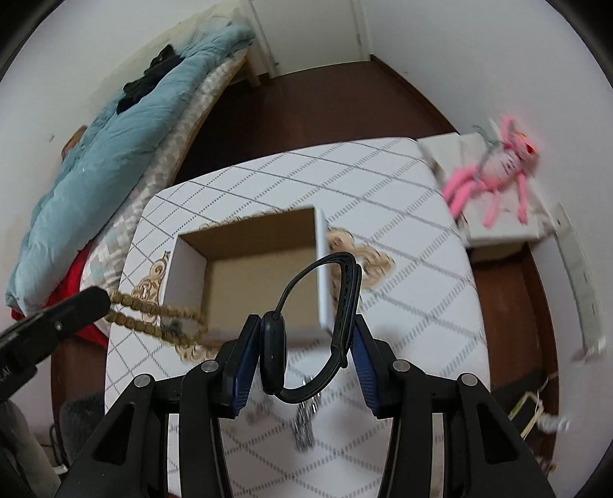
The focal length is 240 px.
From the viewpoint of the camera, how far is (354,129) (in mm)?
1053

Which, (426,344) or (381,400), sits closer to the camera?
(381,400)

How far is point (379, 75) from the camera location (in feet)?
4.352

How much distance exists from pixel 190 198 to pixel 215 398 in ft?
1.356

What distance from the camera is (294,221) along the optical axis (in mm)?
248

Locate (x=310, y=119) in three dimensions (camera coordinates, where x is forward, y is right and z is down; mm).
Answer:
(1173, 30, -801)

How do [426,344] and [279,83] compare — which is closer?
[426,344]

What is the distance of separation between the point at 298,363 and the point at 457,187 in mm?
612

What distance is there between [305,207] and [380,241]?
102mm

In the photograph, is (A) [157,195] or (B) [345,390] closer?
(B) [345,390]

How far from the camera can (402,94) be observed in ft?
3.749

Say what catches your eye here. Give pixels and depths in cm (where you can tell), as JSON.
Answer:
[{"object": "bench", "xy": [422, 326], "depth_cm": 21.8}, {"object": "box", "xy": [184, 267], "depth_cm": 26.4}, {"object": "bead bracelet", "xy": [153, 310]}, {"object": "black wristband", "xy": [341, 307]}, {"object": "blurred silver chain", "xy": [305, 429]}]

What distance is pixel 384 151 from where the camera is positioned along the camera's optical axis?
1.101 feet

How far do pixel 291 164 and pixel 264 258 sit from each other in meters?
0.173

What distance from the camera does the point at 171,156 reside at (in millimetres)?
560

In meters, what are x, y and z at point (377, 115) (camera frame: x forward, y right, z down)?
(1.076, 0.397, -0.797)

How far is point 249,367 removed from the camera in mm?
86

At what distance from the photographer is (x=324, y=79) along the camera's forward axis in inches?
56.34
